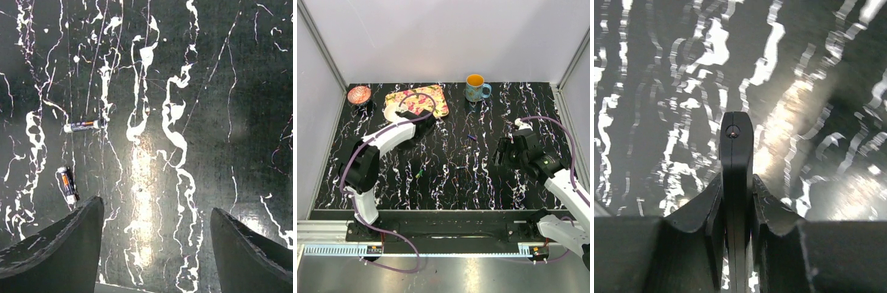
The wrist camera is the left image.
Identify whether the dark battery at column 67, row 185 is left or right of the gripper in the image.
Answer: I'm going with left.
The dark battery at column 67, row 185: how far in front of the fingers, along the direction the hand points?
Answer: Around 13.1 cm to go.
